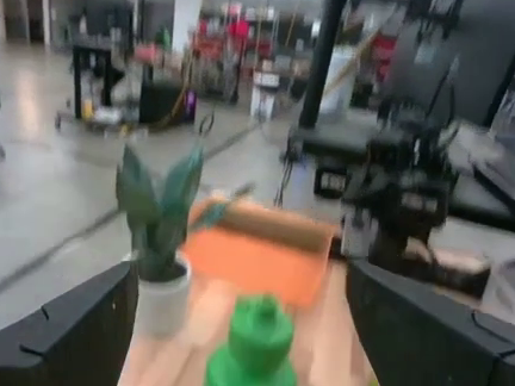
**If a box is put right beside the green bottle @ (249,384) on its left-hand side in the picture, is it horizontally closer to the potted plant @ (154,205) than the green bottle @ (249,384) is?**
yes

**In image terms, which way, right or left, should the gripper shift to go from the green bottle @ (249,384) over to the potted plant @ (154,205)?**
left

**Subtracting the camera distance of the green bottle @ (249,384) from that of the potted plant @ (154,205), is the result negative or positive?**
positive

